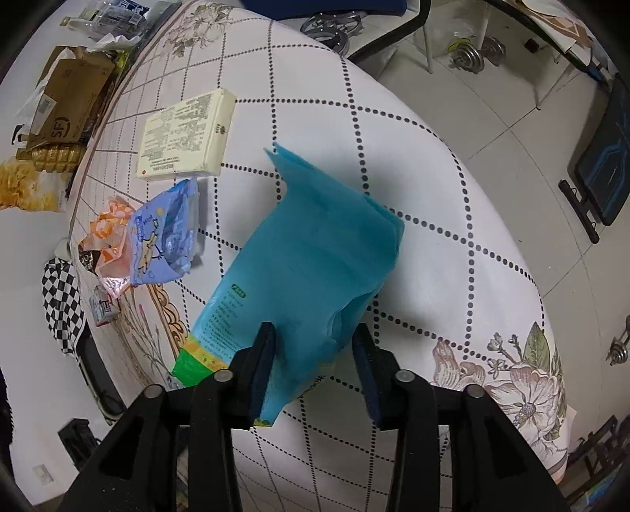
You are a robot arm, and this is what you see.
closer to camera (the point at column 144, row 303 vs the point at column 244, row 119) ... the point at column 244, row 119
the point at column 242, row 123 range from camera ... 16.6cm
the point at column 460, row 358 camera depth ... 12.7cm
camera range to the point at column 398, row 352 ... 14.2cm
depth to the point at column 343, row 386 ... 16.1cm
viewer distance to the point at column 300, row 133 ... 14.9cm
